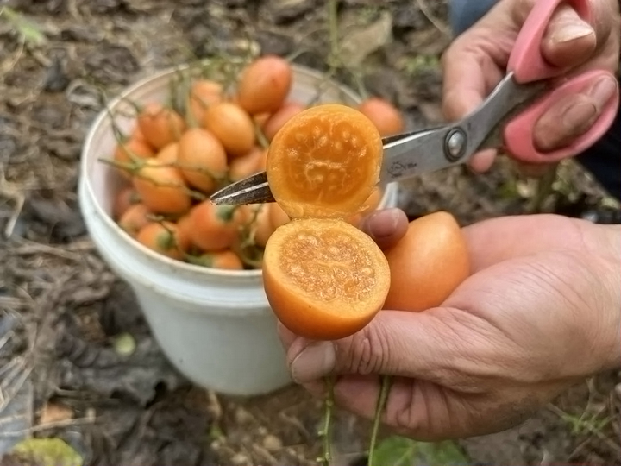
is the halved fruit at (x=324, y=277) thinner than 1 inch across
no

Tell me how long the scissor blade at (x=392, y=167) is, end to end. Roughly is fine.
Around 3 inches long.

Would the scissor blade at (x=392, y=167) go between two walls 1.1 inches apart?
yes

